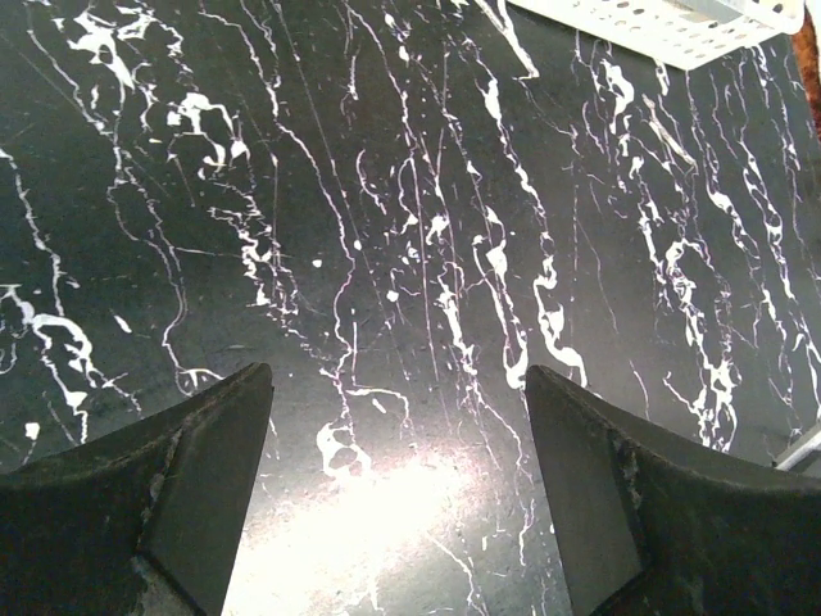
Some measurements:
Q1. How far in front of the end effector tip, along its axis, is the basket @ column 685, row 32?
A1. 31.7 centimeters

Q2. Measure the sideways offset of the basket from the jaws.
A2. right 21.0 centimeters

